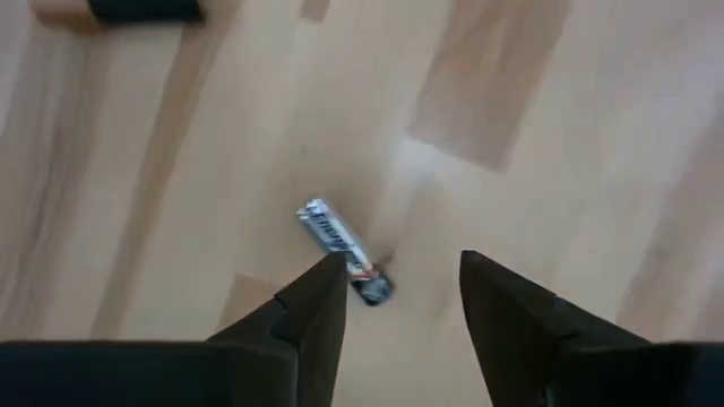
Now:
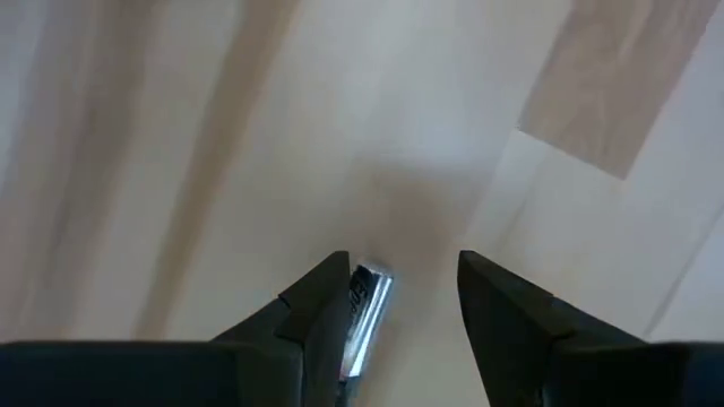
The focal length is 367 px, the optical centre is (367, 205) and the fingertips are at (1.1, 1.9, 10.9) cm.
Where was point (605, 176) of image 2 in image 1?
[485, 171]
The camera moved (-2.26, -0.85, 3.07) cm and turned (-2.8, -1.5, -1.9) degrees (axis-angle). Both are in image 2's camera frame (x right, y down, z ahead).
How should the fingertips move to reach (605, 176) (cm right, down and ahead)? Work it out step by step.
Match in image 1: (485, 171)
Lens distortion: small
With the camera's turn undone = (485, 171) rotated by (2.8, 1.5, 1.9) degrees = (498, 157)
Parallax in x = 498 - 605 = -107 px
Pixels from centre = 498 - 367 = 131 px
Depth = (focal length * move right - pixels from centre * move ahead) / parallax = (367 * (-2.26) - 131 * 3.07) / (-107) = (-829.42 - 402.17) / (-107) = -1231.59 / (-107) = 11.5 cm
Right of the camera = (x - centre x) * depth / focal length = (605 - 367) * 11.5 / 367 = 7.5 cm
Down from the camera = (y - centre y) * depth / focal length = (176 - 205) * 11.5 / 367 = -0.9 cm
Offset = (right, down, depth) - fingertips = (7.5, -0.9, 11.5) - (1.1, 1.9, 10.9) = (6.4, -2.8, 0.6) cm
Is that point where the fingertips would close? no
